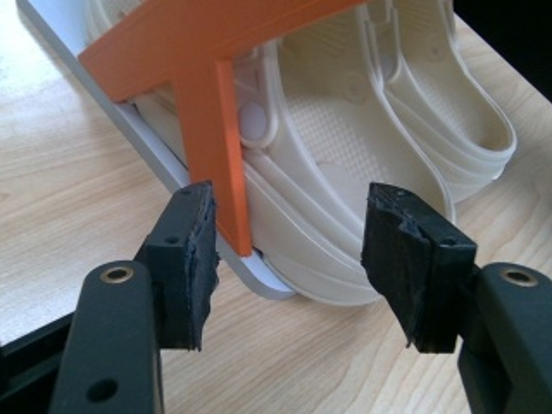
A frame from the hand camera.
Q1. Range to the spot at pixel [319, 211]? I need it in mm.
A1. 152 mm

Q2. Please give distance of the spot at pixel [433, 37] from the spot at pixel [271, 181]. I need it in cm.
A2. 18.6 cm

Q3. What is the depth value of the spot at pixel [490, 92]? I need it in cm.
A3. 43.6 cm

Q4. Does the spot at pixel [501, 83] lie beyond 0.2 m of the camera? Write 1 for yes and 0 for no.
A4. 1

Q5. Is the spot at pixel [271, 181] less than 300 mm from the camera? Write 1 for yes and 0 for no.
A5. 1

